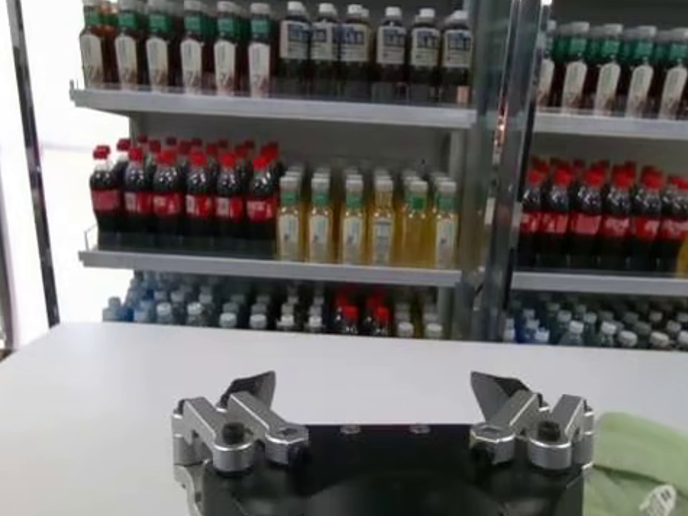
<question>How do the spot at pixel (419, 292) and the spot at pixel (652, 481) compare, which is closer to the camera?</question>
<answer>The spot at pixel (652, 481).</answer>
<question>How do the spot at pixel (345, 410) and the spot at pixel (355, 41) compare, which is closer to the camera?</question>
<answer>The spot at pixel (345, 410).</answer>
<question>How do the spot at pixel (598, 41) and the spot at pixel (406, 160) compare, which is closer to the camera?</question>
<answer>The spot at pixel (598, 41).</answer>
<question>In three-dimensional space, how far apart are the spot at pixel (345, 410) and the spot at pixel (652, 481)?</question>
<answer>25.2 centimetres.</answer>
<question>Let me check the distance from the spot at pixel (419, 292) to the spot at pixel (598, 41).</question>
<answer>73.8 centimetres.</answer>
